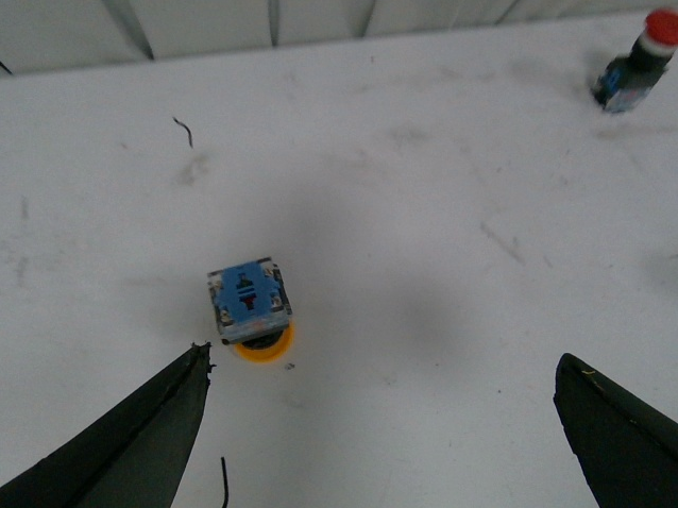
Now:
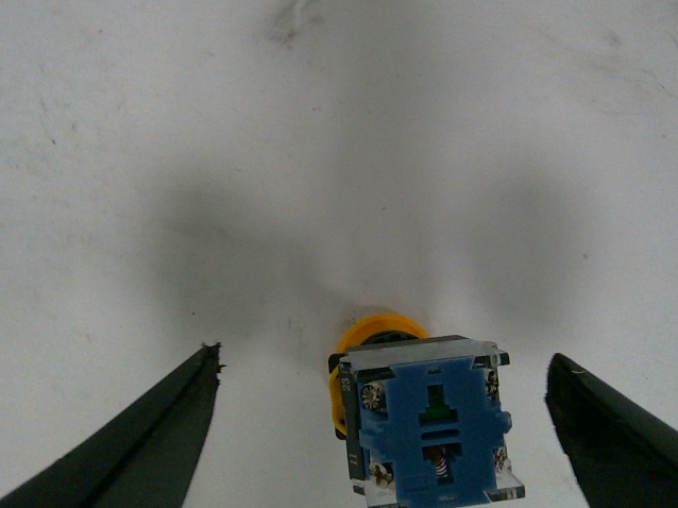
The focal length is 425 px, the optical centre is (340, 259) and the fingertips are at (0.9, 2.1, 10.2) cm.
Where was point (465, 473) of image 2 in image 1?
[259, 304]
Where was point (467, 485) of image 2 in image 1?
[259, 308]
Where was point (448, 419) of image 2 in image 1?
[249, 284]
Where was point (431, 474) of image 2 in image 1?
[244, 306]
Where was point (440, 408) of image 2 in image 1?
[245, 281]
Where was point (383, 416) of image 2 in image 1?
[222, 289]
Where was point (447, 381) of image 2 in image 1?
[246, 270]
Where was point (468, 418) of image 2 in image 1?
[257, 282]
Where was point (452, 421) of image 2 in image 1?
[250, 285]
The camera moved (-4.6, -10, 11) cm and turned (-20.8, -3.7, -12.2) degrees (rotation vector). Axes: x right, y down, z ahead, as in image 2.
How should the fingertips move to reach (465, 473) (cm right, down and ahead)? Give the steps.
Match in image 1: (259, 304)
Lens distortion: small
Corrected for the turn = (259, 304) rotated by (20.8, 3.7, 12.2) degrees = (294, 133)
Shift in y = 133 - 473 = -340 px
Pixels from centre = 133 - 259 = -126 px
Depth = (focal length * move down - pixels from centre * move ahead) / shift = (425 * (-10) - (-126) * 11) / (-340) = (-4250 - (-1386)) / (-340) = -2864 / (-340) = 8.4 cm
Right of the camera = (x - centre x) * depth / focal length = (465 - 340) * 8.4 / 425 = 2.5 cm
Down from the camera = (y - centre y) * depth / focal length = (473 - 259) * 8.4 / 425 = 4.2 cm
Offset = (right, down, depth) - fingertips = (2.5, 4.2, 8.4) - (0.9, 2.1, 10.2) = (1.6, 2.1, -1.8) cm
Between the fingers? maybe
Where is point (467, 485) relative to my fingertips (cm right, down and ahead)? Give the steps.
Match in image 1: (259, 308)
Lens distortion: small
Corrected for the turn = (259, 308) rotated by (20.8, 3.7, 12.2) degrees = (293, 137)
Shift in y = 137 - 485 = -348 px
Pixels from centre = 137 - 259 = -122 px
Depth = (focal length * move down - pixels from centre * move ahead) / shift = (425 * (-10) - (-122) * 11) / (-348) = (-4250 - (-1342)) / (-348) = -2908 / (-348) = 8.4 cm
Right of the camera = (x - centre x) * depth / focal length = (467 - 340) * 8.4 / 425 = 2.5 cm
Down from the camera = (y - centre y) * depth / focal length = (485 - 259) * 8.4 / 425 = 4.5 cm
Offset = (right, down, depth) - fingertips = (2.5, 4.5, 8.4) - (0.9, 2.1, 10.2) = (1.6, 2.4, -1.8) cm
Between the fingers? maybe
